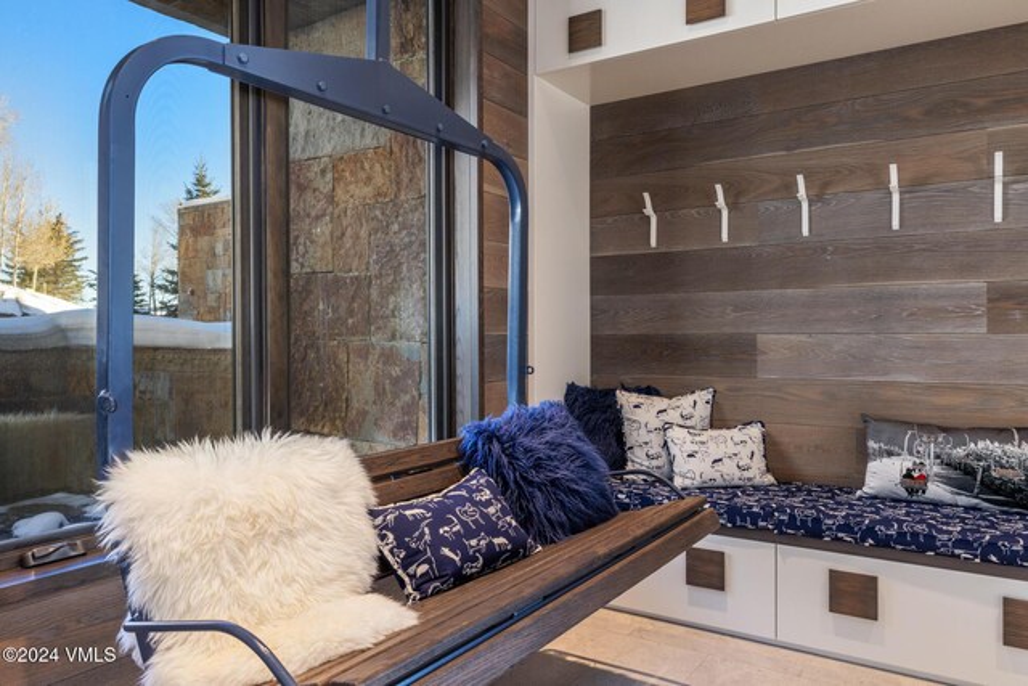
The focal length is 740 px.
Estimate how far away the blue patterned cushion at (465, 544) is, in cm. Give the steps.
Opposite edges: (382, 558), (509, 507)
Actual span ~ 31.0 cm
Span in pixels = sqrt((509 - 382)**2 + (558 - 507)**2) = 137 px
Depth = focal length * actual span / span in pixels = 740 * 31.0 / 137 = 167.4 cm
